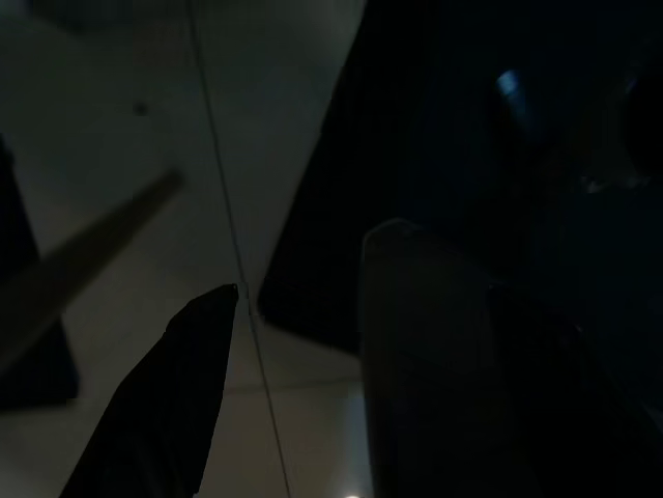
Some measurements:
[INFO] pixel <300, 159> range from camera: 0.549 m
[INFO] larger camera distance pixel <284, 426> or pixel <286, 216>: pixel <284, 426>
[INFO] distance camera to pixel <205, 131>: 0.541 m
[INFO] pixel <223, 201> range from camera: 0.563 m
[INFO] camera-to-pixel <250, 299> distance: 0.600 m
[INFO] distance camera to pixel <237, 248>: 0.580 m
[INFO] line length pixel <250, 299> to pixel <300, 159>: 0.214 m
